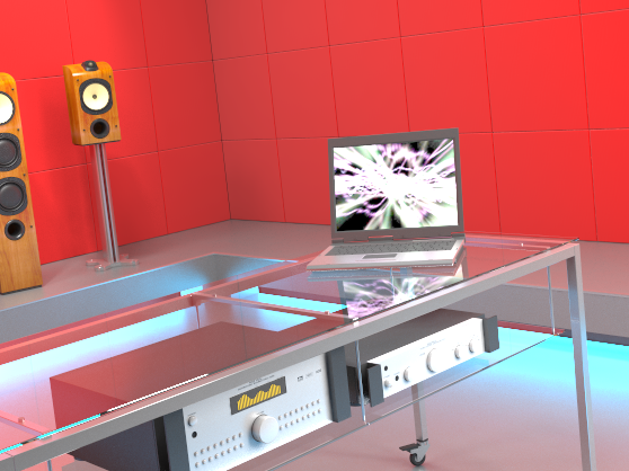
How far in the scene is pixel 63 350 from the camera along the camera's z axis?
1.88 m

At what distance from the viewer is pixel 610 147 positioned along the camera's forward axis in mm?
4389

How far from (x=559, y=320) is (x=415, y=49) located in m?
1.78

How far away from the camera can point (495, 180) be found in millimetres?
4839

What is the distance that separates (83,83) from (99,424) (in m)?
3.60

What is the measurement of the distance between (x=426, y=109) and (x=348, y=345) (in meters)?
3.05

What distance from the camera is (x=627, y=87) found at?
428cm

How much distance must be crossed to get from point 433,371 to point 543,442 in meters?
1.03

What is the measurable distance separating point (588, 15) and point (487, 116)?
0.70 meters

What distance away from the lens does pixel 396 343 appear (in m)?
2.14

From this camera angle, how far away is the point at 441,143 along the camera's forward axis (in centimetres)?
253

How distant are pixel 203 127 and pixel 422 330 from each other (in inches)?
160

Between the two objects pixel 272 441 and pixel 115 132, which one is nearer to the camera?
pixel 272 441

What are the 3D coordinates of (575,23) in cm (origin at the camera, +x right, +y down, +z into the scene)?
(113, -92, 438)

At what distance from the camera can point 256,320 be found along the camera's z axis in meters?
1.97

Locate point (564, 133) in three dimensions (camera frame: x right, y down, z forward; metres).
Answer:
(1.11, -0.46, 4.53)

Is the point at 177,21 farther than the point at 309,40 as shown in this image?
Yes

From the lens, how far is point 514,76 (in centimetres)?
465

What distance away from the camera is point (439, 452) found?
9.90 feet

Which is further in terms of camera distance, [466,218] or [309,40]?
[309,40]

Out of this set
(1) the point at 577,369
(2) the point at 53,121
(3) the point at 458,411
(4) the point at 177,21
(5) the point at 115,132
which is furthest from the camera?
(4) the point at 177,21

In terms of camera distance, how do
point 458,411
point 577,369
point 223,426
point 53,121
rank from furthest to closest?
point 53,121 > point 458,411 > point 577,369 > point 223,426

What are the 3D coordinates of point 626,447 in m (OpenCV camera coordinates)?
(0.88, 0.60, 2.94)
